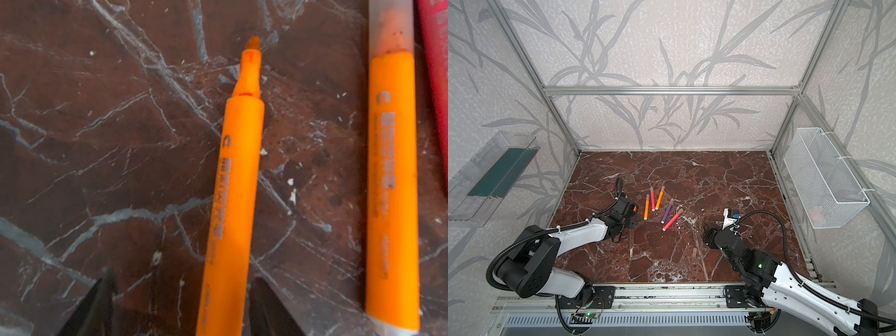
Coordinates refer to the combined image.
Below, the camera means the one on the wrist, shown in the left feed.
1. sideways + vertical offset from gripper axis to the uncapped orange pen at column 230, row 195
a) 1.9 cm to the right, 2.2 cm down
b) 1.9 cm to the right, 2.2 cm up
b
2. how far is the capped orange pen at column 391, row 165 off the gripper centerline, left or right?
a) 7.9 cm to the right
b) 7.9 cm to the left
a
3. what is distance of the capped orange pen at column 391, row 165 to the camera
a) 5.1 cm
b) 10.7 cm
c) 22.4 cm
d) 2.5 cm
b
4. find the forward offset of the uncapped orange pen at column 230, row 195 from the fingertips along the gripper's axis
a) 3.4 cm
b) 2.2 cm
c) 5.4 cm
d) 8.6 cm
b
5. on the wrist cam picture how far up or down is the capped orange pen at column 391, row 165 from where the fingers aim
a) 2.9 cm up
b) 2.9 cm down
a
